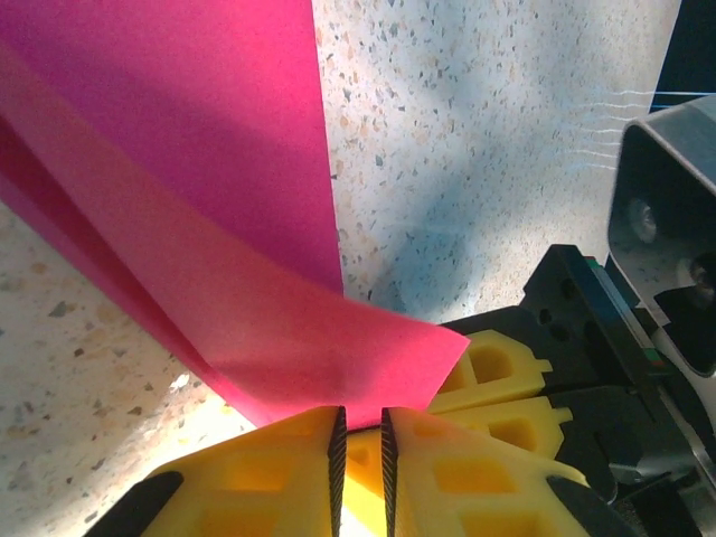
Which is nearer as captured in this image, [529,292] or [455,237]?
[529,292]

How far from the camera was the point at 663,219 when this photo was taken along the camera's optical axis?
9.2 cm

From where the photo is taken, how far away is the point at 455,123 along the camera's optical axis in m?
0.159

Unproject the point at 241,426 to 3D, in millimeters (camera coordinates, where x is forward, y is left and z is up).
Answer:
(110, 30, -40)

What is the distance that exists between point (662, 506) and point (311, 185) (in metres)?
0.123

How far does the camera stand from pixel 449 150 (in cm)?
16.0

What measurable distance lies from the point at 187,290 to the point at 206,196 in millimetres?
19

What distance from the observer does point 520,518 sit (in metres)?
0.058

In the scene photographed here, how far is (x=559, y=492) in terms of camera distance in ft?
0.195

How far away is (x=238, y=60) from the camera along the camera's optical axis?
82 mm

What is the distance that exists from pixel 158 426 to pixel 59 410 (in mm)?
21

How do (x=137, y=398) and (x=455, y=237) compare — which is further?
(x=455, y=237)

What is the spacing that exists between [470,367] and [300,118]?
79 mm

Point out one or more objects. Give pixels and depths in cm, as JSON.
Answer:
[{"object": "paper", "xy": [201, 134], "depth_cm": 8.1}]

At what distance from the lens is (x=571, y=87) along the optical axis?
0.260m

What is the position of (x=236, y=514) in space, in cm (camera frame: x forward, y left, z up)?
(5.8, 1.6, -3.3)

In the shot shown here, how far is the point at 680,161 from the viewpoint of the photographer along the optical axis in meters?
0.081

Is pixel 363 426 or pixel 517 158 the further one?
pixel 517 158
